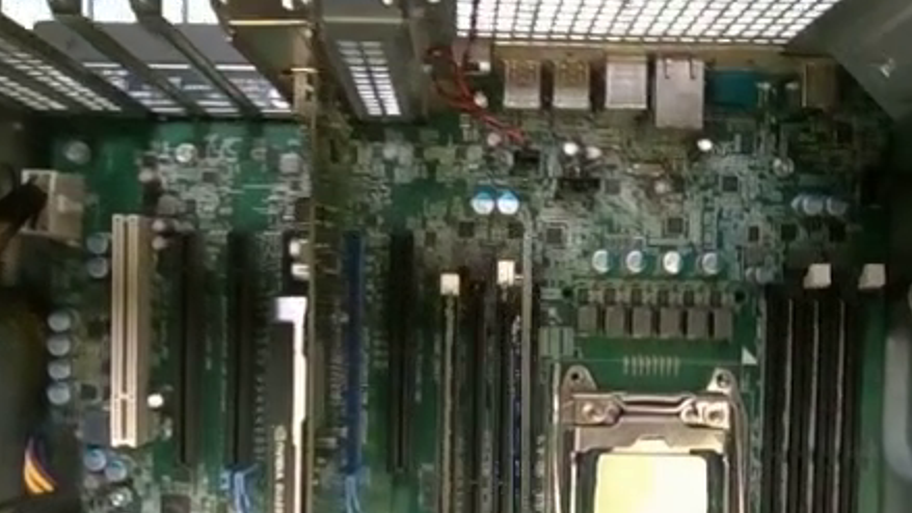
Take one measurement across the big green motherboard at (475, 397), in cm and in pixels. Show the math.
Physical size ~ 30.9 cm
Edge pixels: (74, 436), (877, 360)
Apparent size = sqrt((877 - 74)**2 + (436 - 360)**2) = 807 px
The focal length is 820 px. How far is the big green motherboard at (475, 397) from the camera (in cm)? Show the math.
Depth = focal length * physical size / apparent size = 820 * 30.9 / 807 = 31.4 cm
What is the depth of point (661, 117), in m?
0.282
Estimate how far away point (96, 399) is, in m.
0.313
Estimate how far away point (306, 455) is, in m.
0.245
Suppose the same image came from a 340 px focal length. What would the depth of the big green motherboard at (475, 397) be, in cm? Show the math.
Depth = focal length * physical size / apparent size = 340 * 30.9 / 807 = 13.0 cm
